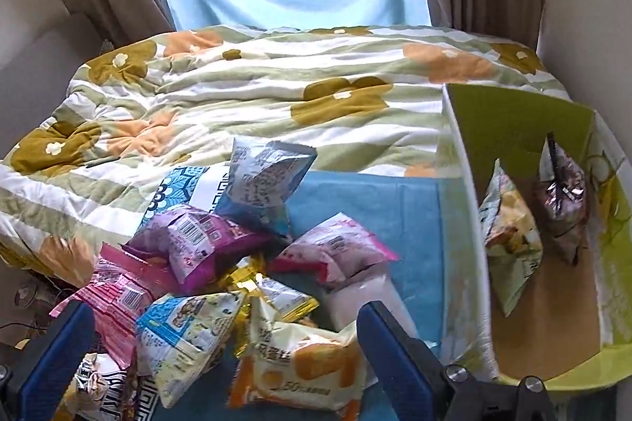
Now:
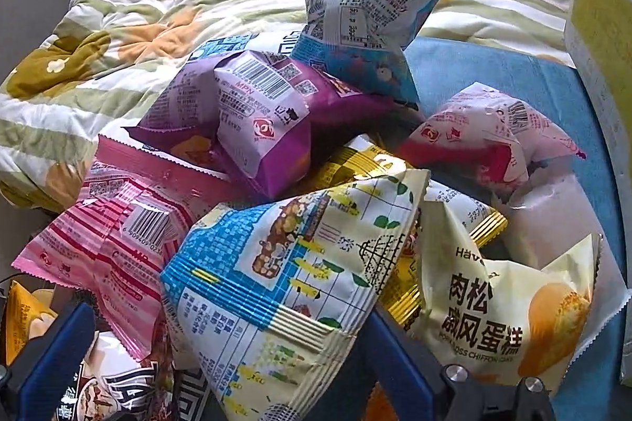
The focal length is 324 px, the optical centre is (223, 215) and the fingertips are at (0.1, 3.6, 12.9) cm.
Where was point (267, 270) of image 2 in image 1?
[178, 324]
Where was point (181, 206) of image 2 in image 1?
[149, 290]
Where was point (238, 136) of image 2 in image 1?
[176, 264]
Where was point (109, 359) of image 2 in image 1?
[103, 366]
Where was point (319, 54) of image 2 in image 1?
[229, 207]
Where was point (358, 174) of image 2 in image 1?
[235, 282]
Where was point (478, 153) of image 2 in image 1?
[314, 266]
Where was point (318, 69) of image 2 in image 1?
[225, 221]
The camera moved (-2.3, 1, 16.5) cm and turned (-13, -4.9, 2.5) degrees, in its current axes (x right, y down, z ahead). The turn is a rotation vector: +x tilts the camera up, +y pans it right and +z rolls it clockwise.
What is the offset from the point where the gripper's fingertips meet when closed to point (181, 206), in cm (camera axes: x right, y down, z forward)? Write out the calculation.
Same point in image 1: (149, 290)
Lens distortion: too large to triangulate
Depth by eye ≈ 18.4 cm
Right of the camera = (x - centre x) * depth / focal length = (181 - 223) * 18.4 / 324 = -2.4 cm
Down from the camera = (y - centre y) * depth / focal length = (206 - 215) * 18.4 / 324 = -0.5 cm
Offset = (right, down, depth) - fingertips = (-2.4, -0.5, 18.4) - (0.1, 3.6, 12.9) = (-2.5, -4.1, 5.5) cm
Between the fingers? no
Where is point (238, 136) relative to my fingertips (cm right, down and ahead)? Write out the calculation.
Same point in image 1: (176, 264)
Lens distortion: too large to triangulate
Depth by eye ≈ 14.9 cm
Right of the camera = (x - centre x) * depth / focal length = (238 - 223) * 14.9 / 324 = 0.7 cm
Down from the camera = (y - centre y) * depth / focal length = (136 - 215) * 14.9 / 324 = -3.6 cm
Offset = (right, down, depth) - fingertips = (0.7, -3.6, 14.9) - (0.1, 3.6, 12.9) = (0.6, -7.2, 2.0) cm
Between the fingers? no
